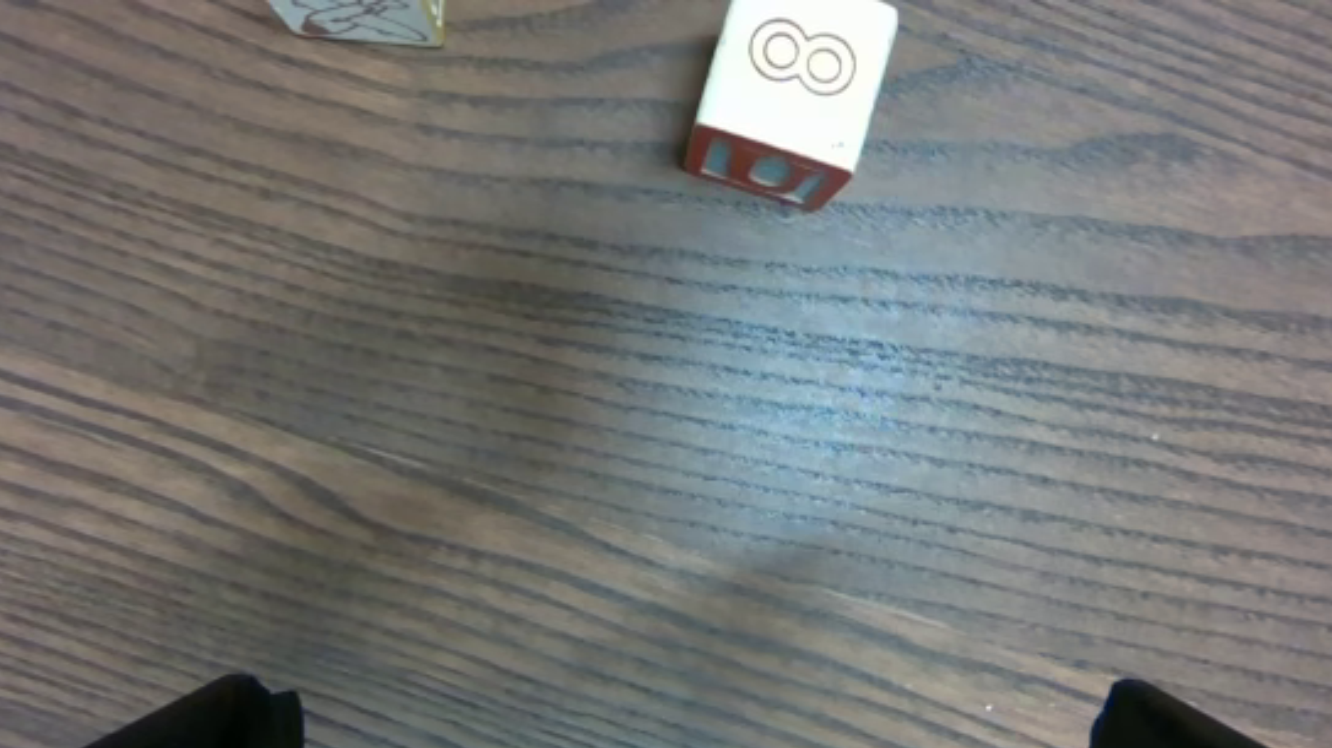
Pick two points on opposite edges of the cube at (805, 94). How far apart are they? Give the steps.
Physical size ≈ 2.9 cm
Edges: (713, 68), (871, 114)
Size in pixels = √((871 - 713)² + (114 - 68)²) = 165 px
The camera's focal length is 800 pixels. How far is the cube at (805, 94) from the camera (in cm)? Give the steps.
Distance = focal length · physical size / size in pixels = 800 · 2.9 / 165 = 14.1 cm
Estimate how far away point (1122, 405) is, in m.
0.176
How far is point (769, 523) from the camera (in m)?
0.173
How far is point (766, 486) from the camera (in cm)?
17.3
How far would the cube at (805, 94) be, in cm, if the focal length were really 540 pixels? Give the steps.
Distance = focal length · physical size / size in pixels = 540 · 2.9 / 165 = 9.5 cm
